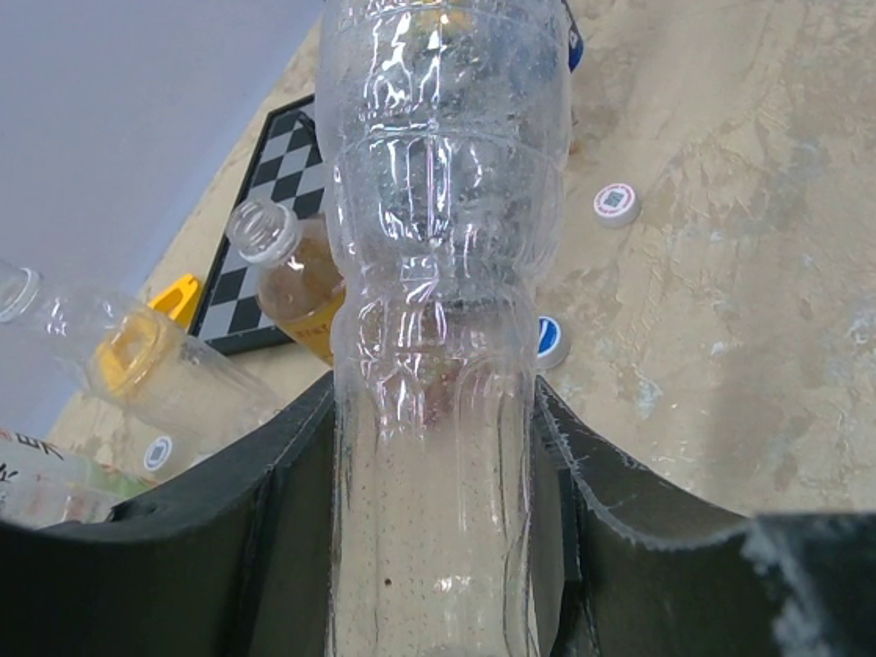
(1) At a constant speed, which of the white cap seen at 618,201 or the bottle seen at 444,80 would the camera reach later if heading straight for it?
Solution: The white cap
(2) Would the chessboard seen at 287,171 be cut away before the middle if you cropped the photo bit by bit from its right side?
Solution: No
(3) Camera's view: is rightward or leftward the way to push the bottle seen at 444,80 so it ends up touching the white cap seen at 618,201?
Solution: Rightward
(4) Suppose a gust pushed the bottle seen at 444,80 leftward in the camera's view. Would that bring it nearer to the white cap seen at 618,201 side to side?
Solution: No
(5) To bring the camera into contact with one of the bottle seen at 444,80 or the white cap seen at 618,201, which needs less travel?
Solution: The bottle
